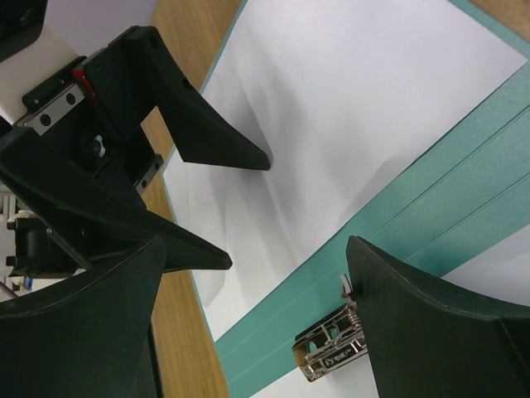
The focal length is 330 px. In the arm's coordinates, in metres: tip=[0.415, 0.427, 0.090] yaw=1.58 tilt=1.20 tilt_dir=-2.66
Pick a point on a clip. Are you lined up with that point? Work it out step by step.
Clip: at (333, 349)
Going straight down, the gripper lands at: (343, 241)
Offset right in the image: about -0.004 m
Offset up in the image: about -0.061 m
Image right, in the arm's axes = (cos(yaw), sin(yaw)) = (cos(1.58), sin(1.58)) = (-0.009, 1.000)
Image up, in the arm's axes = (-sin(yaw), cos(yaw)) = (-1.000, -0.009)
Move = offset right * image right + offset up * image up = -0.004 * (-0.009, 1.000) + (-0.061) * (-1.000, -0.009) = (0.061, -0.003) m
Goal = tip + move = (0.415, 0.427) + (0.061, -0.003) = (0.476, 0.424) m
Distance to move = sqrt(0.061^2 + (-0.003)^2) = 0.061 m
Lined up (within 0.02 m)? 0.061 >= 0.02, so no
